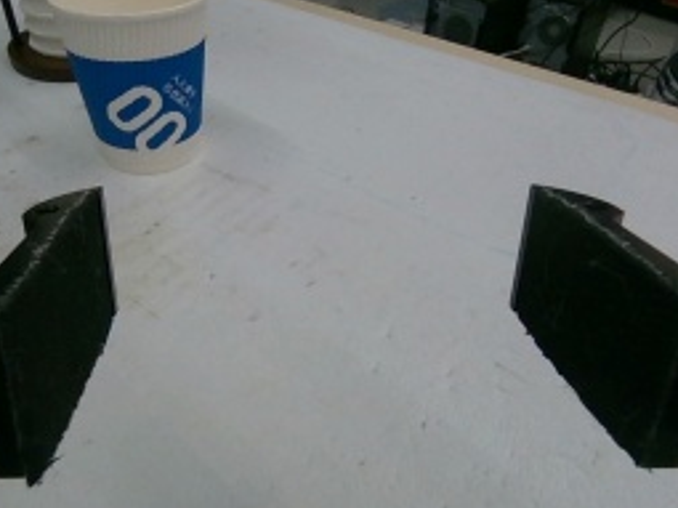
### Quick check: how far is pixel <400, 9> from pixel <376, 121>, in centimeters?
238.1 centimeters

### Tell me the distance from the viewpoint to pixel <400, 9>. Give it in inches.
It's about 100.0 inches away.

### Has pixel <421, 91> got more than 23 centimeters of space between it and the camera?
yes

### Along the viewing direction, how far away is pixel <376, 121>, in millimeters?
It's roughly 378 millimeters from the lens.

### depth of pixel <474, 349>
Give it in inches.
The camera is 9.4 inches from pixel <474, 349>.

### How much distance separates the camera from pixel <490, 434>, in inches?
8.3 inches.

